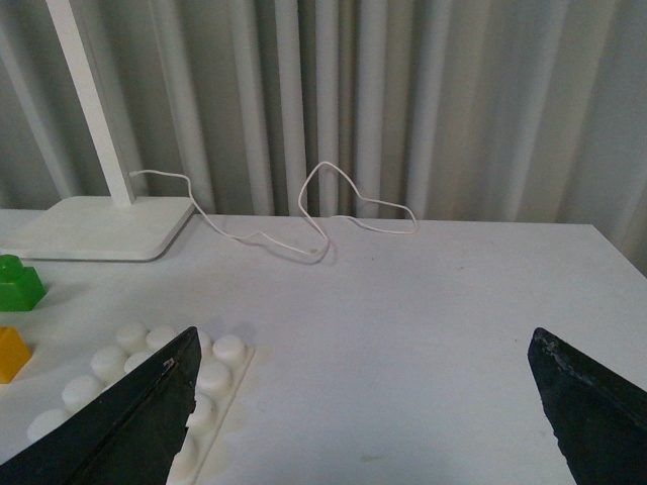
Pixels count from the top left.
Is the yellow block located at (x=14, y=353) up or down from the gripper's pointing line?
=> The gripper should go down.
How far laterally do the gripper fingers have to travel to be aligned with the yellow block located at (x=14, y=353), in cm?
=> Around 28.1 cm to the left.
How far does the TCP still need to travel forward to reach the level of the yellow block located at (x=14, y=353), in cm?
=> 18.0 cm more.
